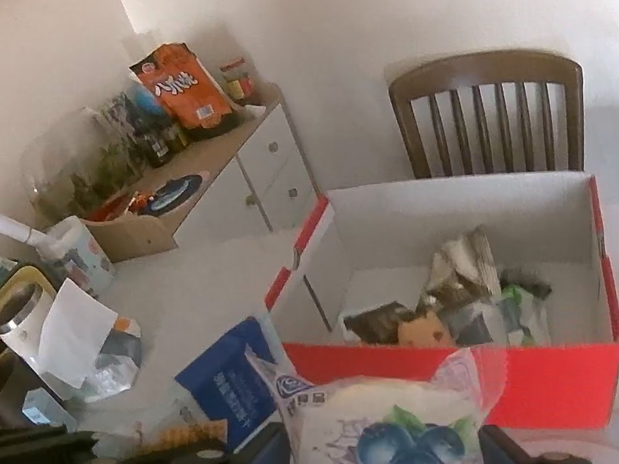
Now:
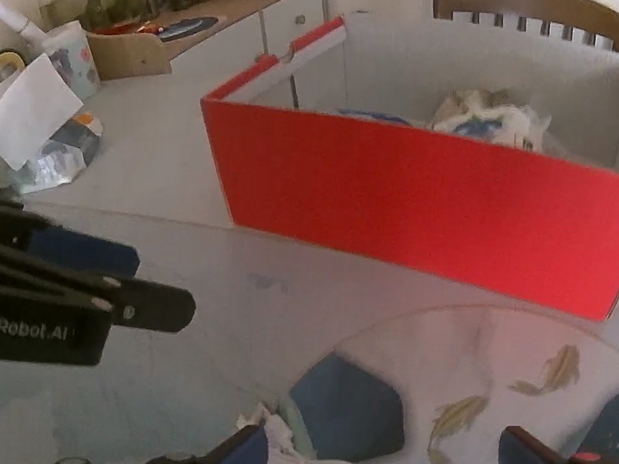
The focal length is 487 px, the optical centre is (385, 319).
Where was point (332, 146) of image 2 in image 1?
[365, 364]
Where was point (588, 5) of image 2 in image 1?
[531, 57]
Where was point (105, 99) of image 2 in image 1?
[126, 286]
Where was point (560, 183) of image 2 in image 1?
[546, 361]
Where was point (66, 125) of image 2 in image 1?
[109, 337]
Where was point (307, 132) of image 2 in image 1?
[343, 358]
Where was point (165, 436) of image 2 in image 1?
out of view
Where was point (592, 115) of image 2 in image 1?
[563, 228]
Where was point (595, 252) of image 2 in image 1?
[584, 392]
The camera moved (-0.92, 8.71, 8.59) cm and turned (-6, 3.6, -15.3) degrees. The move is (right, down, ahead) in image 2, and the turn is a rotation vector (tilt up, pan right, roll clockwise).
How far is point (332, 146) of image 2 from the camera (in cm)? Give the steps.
In image 1: (365, 364)
Lens distortion: too large to triangulate
Depth ≈ 26.4 cm
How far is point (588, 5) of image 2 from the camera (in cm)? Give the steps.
In image 1: (531, 57)
Lens distortion: too large to triangulate
Depth ≈ 81.6 cm
